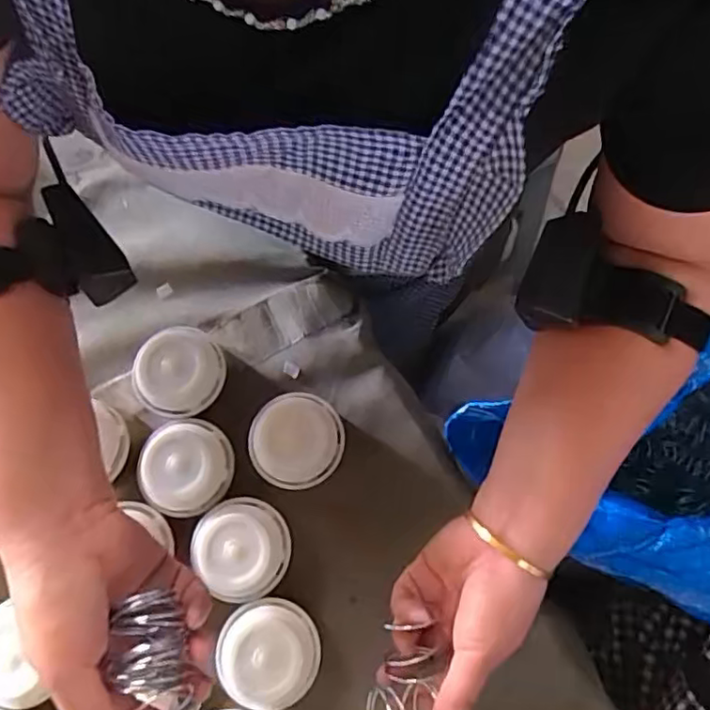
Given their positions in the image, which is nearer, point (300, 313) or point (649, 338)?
point (649, 338)

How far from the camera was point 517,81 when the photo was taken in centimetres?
23.1

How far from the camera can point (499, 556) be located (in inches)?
13.37

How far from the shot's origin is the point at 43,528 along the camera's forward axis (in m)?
0.32

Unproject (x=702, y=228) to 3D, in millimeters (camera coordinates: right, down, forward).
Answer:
(187, -68, 317)

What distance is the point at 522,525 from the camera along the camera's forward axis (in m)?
0.34

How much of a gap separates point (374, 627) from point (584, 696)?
0.15 meters

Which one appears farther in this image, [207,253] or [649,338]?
[207,253]

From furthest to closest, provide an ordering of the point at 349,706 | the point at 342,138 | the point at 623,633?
the point at 623,633 > the point at 349,706 > the point at 342,138

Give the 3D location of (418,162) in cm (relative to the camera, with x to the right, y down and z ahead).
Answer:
(2.9, -8.6, 27.1)

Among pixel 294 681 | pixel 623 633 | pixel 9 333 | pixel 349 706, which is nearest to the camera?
pixel 9 333

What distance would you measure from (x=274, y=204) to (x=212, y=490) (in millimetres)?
215

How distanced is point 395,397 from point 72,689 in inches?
10.81

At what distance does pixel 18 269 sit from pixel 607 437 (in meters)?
0.34

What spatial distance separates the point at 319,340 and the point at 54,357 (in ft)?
0.66

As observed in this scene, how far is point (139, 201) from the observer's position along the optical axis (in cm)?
53.1

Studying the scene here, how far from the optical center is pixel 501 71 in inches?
9.17

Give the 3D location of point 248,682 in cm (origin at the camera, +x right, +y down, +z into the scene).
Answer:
(-6.6, 20.5, 39.1)

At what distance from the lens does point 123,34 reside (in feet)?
0.86

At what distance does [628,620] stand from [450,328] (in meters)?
0.31

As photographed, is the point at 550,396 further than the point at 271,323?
No

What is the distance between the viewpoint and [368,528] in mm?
461

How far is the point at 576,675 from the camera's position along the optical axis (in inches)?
16.95
